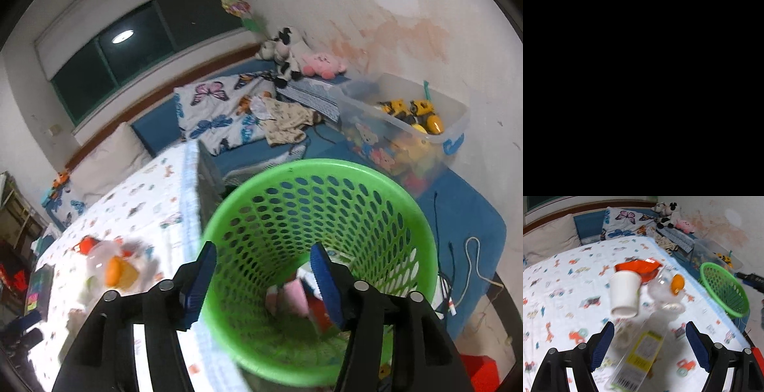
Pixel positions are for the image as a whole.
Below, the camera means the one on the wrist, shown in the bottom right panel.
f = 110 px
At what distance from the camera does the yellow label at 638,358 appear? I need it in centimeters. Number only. 14.4
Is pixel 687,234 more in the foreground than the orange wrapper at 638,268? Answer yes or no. no
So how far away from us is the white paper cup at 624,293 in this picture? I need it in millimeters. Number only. 218
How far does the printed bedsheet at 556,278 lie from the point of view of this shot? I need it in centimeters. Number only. 29.3
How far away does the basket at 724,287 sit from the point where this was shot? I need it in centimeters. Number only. 46.3
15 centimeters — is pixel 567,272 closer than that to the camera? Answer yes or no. no
